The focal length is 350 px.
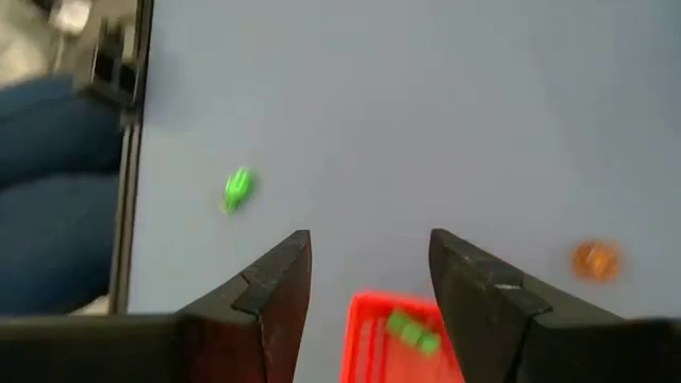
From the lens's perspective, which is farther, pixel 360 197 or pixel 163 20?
pixel 163 20

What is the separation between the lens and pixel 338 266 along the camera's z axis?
251mm

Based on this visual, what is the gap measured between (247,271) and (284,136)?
22.7 centimetres

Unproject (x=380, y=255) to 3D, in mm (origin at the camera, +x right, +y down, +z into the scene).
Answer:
(29, 46, 244)

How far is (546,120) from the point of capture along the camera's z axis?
9.03 inches

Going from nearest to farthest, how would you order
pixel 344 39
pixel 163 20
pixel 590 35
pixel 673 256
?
pixel 673 256 → pixel 590 35 → pixel 344 39 → pixel 163 20

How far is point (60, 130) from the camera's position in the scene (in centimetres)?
41.9

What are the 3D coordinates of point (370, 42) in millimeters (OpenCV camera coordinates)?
(26, -123, 284)

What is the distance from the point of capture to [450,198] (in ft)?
0.780

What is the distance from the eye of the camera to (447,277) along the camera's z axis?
0.092 meters

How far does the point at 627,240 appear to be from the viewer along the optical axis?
201 mm

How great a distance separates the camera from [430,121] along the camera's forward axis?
25.4 centimetres

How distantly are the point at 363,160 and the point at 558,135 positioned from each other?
132 millimetres

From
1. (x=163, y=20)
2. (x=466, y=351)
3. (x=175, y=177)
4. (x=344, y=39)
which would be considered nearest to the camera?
(x=466, y=351)

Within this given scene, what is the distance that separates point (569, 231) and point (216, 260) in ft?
0.843

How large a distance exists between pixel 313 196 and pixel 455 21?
6.88 inches

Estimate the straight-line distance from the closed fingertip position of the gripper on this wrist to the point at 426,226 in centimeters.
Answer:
13.9

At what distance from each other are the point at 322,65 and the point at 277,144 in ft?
0.256

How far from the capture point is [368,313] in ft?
0.689

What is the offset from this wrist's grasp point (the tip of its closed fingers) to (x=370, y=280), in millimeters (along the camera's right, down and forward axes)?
(11, 44, 133)

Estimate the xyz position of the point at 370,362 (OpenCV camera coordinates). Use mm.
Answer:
(20, 111, 223)

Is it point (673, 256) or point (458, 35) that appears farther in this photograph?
point (458, 35)

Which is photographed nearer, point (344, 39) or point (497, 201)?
point (497, 201)

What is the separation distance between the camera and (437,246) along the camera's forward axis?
9.9 centimetres

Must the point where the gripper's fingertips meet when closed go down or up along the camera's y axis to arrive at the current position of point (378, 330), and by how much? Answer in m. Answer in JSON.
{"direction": "down", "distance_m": 0.073}

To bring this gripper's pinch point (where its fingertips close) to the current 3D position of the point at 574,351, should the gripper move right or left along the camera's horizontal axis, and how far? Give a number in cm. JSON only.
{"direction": "right", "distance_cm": 2.5}

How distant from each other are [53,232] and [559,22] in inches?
20.79
